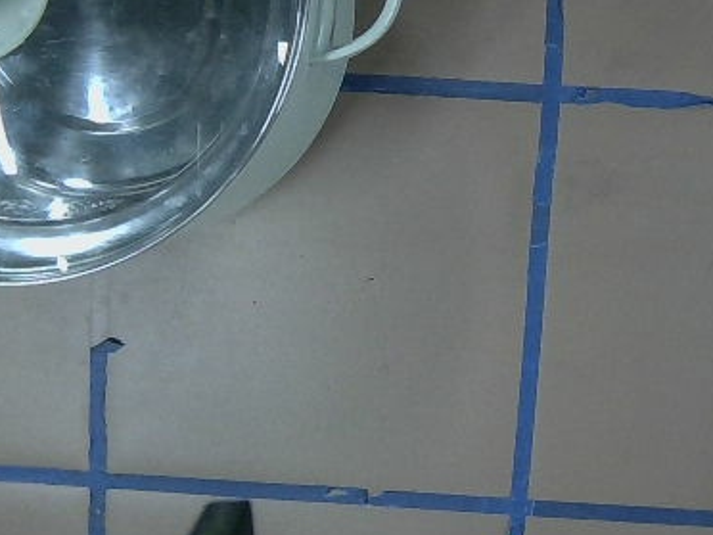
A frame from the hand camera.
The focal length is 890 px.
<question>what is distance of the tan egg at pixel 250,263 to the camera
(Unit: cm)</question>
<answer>Tan egg not found.</answer>
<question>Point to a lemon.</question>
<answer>Not in this picture.</answer>
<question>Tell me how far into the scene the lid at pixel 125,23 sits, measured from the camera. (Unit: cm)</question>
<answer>38.2</answer>
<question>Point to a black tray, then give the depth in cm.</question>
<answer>No black tray visible.</answer>
